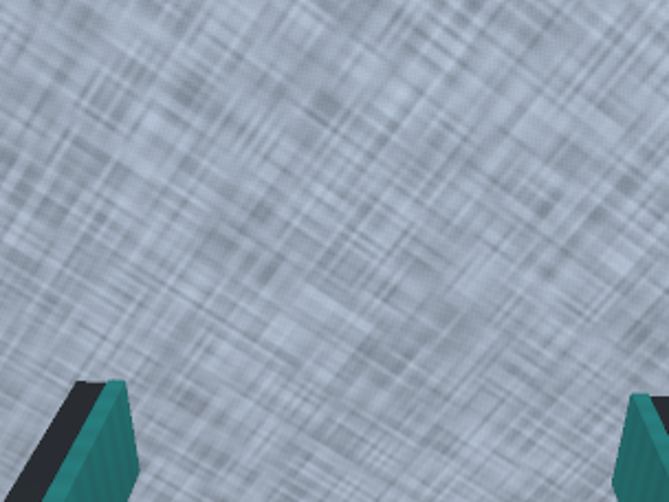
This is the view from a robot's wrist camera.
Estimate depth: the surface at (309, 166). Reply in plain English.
The surface at (309, 166) is at a depth of 11.9 centimetres.
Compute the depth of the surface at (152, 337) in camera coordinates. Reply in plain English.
The estimated depth of the surface at (152, 337) from the camera is 13.6 centimetres.
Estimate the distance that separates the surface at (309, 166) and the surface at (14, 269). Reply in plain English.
The distance separating the surface at (309, 166) and the surface at (14, 269) is roughly 5.9 centimetres.
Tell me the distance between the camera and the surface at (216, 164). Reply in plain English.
Measured from the camera, the surface at (216, 164) is 12.0 centimetres away.
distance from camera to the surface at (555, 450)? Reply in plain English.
From the lens, the surface at (555, 450) is about 14.1 centimetres away.
